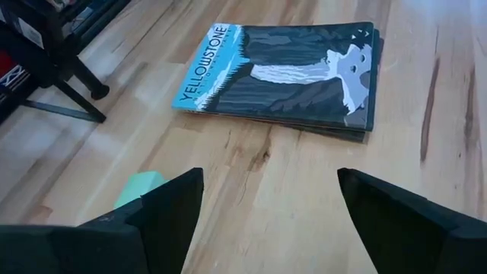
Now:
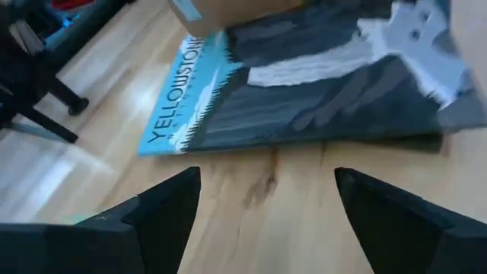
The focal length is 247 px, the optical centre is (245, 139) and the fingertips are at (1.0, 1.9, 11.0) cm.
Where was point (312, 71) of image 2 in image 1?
[290, 77]
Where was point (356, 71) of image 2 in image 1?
[315, 83]
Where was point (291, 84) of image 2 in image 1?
[276, 82]
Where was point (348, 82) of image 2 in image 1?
[308, 88]
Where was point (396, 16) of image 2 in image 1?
[349, 54]
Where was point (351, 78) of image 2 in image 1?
[310, 86]
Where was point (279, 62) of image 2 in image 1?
[272, 65]
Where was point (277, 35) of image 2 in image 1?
[276, 44]
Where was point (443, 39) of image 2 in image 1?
[365, 76]
